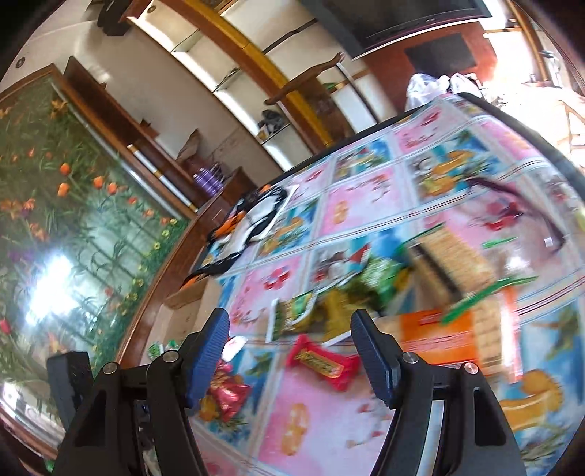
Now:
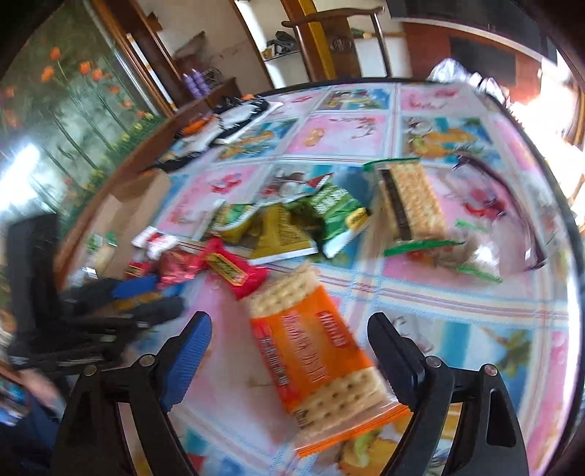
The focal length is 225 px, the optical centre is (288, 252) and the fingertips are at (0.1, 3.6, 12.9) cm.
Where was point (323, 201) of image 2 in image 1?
[372, 275]
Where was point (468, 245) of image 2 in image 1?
[500, 262]
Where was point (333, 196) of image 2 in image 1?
[380, 268]
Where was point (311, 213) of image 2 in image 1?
[365, 288]
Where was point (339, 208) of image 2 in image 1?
[388, 276]
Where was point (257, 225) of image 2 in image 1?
[319, 311]
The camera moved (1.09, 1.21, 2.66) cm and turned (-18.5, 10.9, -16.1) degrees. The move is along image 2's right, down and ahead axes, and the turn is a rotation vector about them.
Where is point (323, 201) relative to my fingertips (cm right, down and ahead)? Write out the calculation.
In image 1: (372, 275)
Lens distortion: too large to triangulate
Estimated depth ≈ 16.5 cm
Right of the camera ≈ 2.6 cm
Down from the camera ≈ -3.9 cm
Offset = (right, down, depth) - fingertips = (2.6, -3.9, 16.5) - (0.1, 3.6, 12.9) = (2.5, -7.5, 3.6) cm
Between the fingers? no
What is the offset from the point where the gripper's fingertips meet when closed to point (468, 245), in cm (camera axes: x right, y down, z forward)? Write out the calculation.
In image 1: (500, 262)
Lens distortion: too large to triangulate
Estimated depth ≈ 11.9 cm
Right of the camera ≈ 12.4 cm
Down from the camera ≈ -0.5 cm
Offset = (right, down, depth) - fingertips = (12.4, -0.5, 11.9) - (0.1, 3.6, 12.9) = (12.3, -4.1, -1.0) cm
Between the fingers? no
